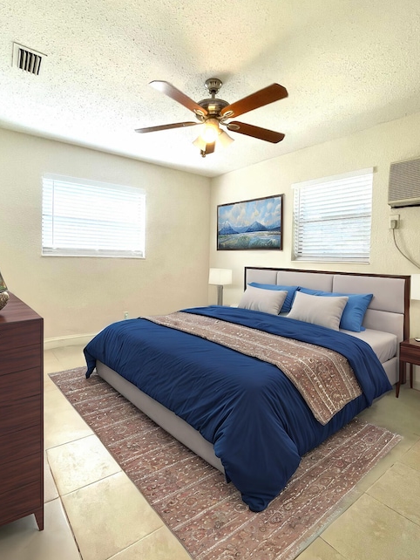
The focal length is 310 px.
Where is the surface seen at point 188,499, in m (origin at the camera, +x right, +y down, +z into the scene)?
(-0.12, 1.17, 1.70)

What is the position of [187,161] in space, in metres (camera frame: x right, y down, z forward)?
(-0.34, -1.78, 4.56)

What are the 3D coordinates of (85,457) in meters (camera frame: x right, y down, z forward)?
(-0.80, 1.13, 2.01)

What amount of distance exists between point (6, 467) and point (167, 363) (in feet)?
3.54

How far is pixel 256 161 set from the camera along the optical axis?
4633 mm

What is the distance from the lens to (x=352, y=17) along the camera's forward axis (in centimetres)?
183

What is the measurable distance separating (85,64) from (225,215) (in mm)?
3262

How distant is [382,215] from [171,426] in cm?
303

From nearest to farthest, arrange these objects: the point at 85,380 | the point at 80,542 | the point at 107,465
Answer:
the point at 80,542 < the point at 107,465 < the point at 85,380

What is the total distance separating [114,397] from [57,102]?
9.21ft

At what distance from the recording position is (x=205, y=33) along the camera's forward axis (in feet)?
6.43

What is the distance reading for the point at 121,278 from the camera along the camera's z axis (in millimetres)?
4568

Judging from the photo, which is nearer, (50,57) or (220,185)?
(50,57)

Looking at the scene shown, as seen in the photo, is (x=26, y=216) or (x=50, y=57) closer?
(x=50, y=57)

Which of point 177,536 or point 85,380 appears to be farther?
point 85,380

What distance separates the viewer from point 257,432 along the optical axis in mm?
1663

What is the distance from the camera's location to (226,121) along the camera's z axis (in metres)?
2.53

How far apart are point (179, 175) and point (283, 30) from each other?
329cm

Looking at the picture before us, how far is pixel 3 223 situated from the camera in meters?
3.53

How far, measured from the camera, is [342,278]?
3.72m

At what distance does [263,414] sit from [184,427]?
641 mm

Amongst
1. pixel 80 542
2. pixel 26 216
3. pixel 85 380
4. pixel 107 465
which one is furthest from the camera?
pixel 26 216

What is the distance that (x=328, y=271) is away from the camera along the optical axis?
155 inches
